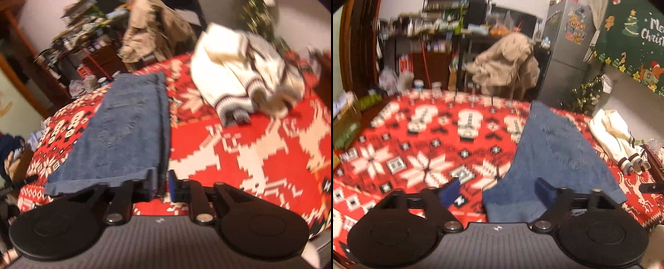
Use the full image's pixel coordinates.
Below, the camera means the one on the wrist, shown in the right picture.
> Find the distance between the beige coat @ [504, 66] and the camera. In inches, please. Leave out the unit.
41
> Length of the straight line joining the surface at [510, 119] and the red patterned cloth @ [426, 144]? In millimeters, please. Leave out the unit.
255
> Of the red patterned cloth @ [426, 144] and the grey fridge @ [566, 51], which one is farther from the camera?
grey fridge
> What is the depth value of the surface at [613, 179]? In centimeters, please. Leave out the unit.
30
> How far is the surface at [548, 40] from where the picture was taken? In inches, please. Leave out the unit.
55
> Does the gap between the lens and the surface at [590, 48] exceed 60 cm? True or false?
true
